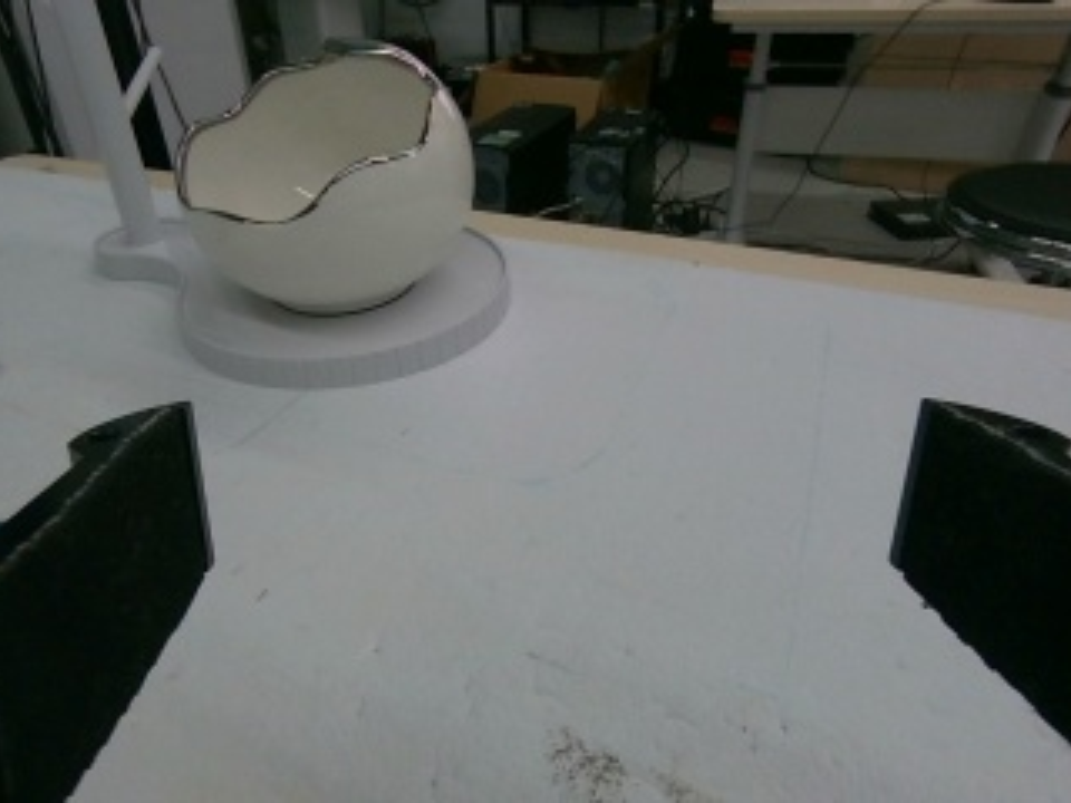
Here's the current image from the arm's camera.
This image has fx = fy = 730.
**Tell me the width of the white egg-shaped bowl at [272, 172] in the real world. Give it in centimetres.**
Somewhere near 12.3 cm.

**How far off is the white egg-shaped bowl at [272, 172] from whoever took this picture? Give it in centimetres.**
Approximately 36.9 cm.

